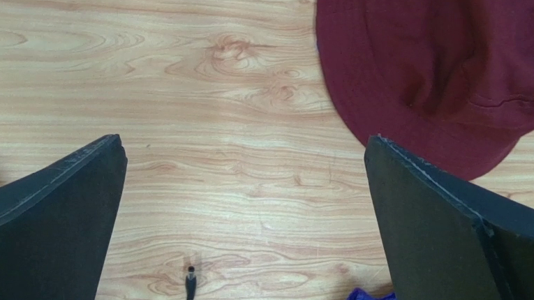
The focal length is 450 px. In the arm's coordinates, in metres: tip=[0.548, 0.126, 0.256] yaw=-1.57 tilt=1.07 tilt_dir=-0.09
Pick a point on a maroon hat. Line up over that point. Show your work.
Maroon hat: pixel (446, 35)
Spot straight below the gripper: (205, 165)
Offset right in the image ≈ 0.180 m
Offset up in the image ≈ 0.098 m
Image right, in the arm's axes = (cos(yaw), sin(yaw)) = (cos(-1.57), sin(-1.57)) = (0.001, -1.000)
Image up, in the arm's axes = (-sin(yaw), cos(yaw)) = (1.000, 0.001)
Move = offset right * image right + offset up * image up = 0.180 * (0.001, -1.000) + 0.098 * (1.000, 0.001) = (0.098, -0.180) m
New position = tip + move = (0.548, 0.126) + (0.098, -0.180) = (0.646, -0.054) m
Length of the move = sqrt(0.098^2 + (-0.180)^2) = 0.205 m
Lined up before moving (within 0.02 m)? 0.205 >= 0.02, so no
